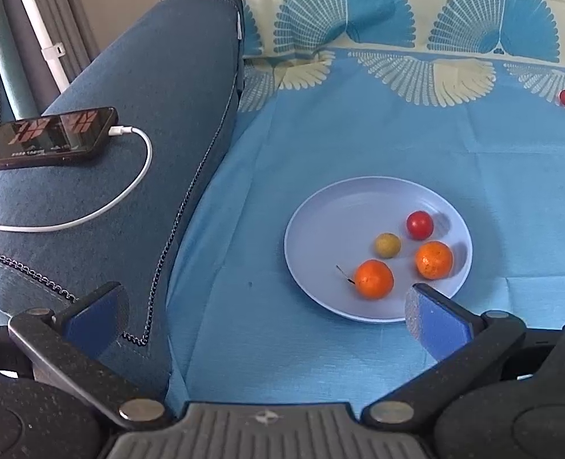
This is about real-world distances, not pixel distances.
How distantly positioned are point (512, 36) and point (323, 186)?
1.662ft

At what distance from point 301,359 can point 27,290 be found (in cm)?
24.5

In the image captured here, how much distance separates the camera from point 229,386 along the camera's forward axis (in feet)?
1.224

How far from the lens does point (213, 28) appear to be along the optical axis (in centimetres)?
63.2

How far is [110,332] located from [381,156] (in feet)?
1.632

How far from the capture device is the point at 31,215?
317 millimetres

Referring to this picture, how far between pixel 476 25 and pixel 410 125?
0.282 meters

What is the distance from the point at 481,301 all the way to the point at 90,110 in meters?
0.449

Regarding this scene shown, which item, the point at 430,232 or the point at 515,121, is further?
the point at 515,121

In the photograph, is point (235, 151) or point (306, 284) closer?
point (306, 284)

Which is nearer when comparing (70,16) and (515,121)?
(515,121)

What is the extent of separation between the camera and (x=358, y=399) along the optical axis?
1.156ft

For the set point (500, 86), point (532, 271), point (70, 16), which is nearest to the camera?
point (532, 271)

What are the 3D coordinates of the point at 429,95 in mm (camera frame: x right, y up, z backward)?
(241, 214, -637)

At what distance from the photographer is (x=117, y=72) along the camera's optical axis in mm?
480

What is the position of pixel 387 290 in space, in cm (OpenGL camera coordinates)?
(10.1, -6.0, -40.2)

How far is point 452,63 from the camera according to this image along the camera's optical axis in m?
0.683

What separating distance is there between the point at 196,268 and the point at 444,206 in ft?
0.949

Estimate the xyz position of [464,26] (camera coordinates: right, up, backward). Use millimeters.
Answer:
(341, 365, -666)

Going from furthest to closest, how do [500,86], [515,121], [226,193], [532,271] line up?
[500,86] → [515,121] → [226,193] → [532,271]

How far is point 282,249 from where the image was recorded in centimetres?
47.6

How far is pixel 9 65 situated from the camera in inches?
28.46

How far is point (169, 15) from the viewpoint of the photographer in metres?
0.625
